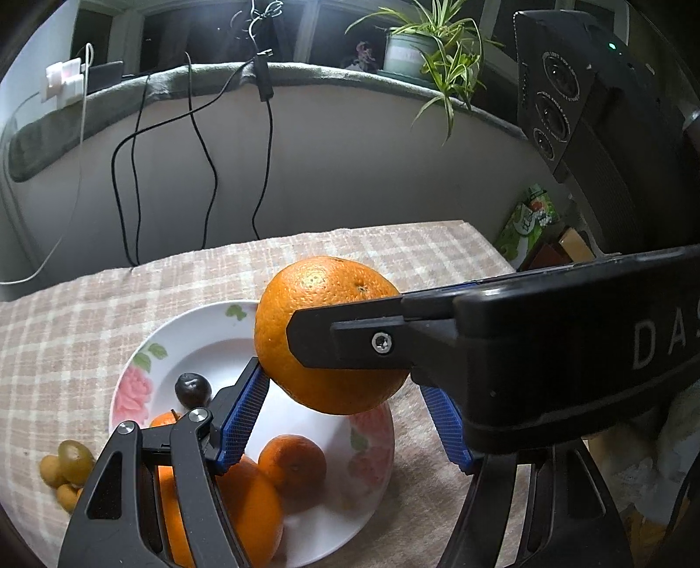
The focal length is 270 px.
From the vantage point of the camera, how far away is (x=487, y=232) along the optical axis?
685 mm

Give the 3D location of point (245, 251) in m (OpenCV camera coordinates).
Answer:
(-0.106, -0.040, 0.272)

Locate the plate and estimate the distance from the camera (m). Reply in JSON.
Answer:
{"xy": [210, 323], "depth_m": 0.174}

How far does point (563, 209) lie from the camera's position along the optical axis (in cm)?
75.1

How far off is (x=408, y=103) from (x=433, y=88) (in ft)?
0.240

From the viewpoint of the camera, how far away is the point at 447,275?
30.4 cm

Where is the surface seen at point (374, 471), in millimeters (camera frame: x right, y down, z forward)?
(17, 102, 126)

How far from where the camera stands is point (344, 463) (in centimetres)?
13.5

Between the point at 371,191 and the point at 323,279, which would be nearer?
the point at 323,279

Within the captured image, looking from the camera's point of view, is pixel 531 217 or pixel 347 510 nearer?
pixel 347 510

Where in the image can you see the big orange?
(324,306)

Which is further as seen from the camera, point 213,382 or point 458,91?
point 458,91

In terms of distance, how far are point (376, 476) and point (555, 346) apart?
0.137 metres

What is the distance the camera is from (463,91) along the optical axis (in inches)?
9.59

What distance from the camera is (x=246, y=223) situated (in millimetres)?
405

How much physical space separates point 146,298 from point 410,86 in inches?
17.96

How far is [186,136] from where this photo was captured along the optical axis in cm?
26.9

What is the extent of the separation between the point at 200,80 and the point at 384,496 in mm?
449

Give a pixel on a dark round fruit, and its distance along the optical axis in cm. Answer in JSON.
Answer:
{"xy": [193, 389], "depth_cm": 14.2}

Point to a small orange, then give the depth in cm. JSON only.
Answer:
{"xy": [293, 468], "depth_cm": 11.3}

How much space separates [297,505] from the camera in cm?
11.6
